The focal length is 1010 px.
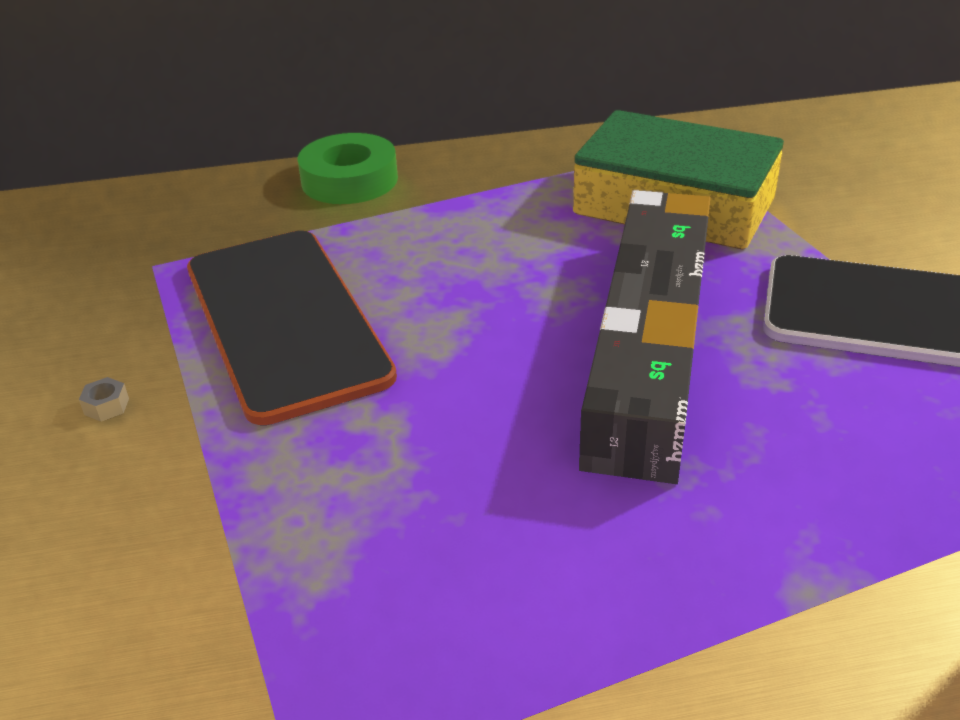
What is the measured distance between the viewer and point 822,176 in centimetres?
66.0

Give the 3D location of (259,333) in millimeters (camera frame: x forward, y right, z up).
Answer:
(530, -116, 14)

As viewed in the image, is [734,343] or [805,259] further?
[805,259]

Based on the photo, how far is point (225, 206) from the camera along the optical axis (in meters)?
0.655

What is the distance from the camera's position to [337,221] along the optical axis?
63.5 centimetres

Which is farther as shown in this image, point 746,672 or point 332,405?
point 332,405

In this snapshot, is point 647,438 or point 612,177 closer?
point 647,438

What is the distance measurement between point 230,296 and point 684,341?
25.1cm

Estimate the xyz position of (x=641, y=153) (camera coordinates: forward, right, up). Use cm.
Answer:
(60.6, 9.7, 12.4)

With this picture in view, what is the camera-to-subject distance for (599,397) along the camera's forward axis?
1.429ft

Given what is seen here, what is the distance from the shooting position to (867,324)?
0.519 m

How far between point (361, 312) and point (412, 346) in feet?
0.118

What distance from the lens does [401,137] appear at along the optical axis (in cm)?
92.8

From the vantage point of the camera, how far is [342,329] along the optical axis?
1.740 ft

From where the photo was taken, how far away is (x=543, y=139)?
71.6cm

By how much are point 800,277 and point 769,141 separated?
4.13 inches

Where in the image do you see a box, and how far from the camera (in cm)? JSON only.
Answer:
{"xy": [646, 342], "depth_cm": 46.5}

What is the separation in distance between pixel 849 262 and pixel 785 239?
0.047m
